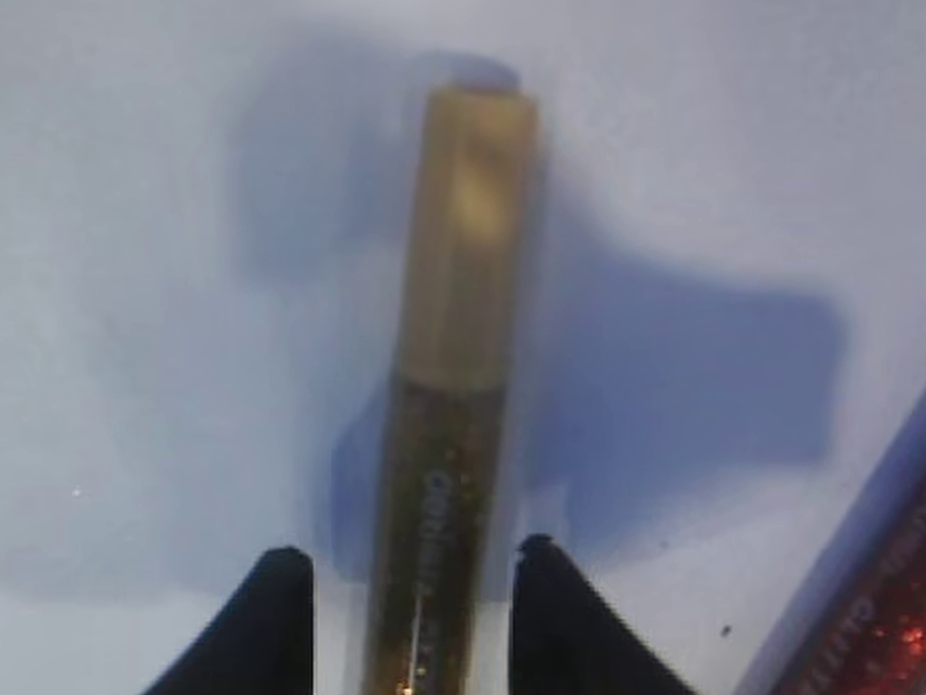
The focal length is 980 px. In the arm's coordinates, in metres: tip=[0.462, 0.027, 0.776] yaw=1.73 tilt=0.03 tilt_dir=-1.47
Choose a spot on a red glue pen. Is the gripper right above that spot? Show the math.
Red glue pen: pixel (925, 572)
Where the gripper would land: (414, 605)
Offset right in the picture ≈ 0.062 m
Offset up in the picture ≈ 0.006 m
Picture right, in the arm's axes = (cos(yaw), sin(yaw)) = (cos(1.73), sin(1.73)) = (-0.159, 0.987)
Picture up, in the arm's axes = (-sin(yaw), cos(yaw)) = (-0.987, -0.159)
Move = offset right × picture right + offset up × picture up = 0.062 × (-0.159, 0.987) + 0.006 × (-0.987, -0.159) = (-0.016, 0.060) m
Target = tip + move = (0.462, 0.027) + (-0.016, 0.060) = (0.446, 0.087) m
Distance to move = √((-0.016)² + 0.060²) = 0.062 m
Lined up (within 0.02 m)? 0.062 ≥ 0.02, so no
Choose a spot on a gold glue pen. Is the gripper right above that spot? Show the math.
Gold glue pen: pixel (446, 490)
Where the gripper would land: (414, 605)
Offset right in the picture ≈ 0.004 m
Offset up in the picture ≈ 0.017 m
Picture right, in the arm's axes = (cos(yaw), sin(yaw)) = (cos(1.73), sin(1.73)) = (-0.159, 0.987)
Picture up, in the arm's axes = (-sin(yaw), cos(yaw)) = (-0.987, -0.159)
Move = offset right × picture right + offset up × picture up = 0.004 × (-0.159, 0.987) + 0.017 × (-0.987, -0.159) = (-0.017, 0.001) m
Target = tip + move = (0.462, 0.027) + (-0.017, 0.001) = (0.445, 0.028) m
Distance to move = √((-0.017)² + 0.001²) = 0.017 m
Lined up (within 0.02 m)? 0.017 < 0.02, so yes
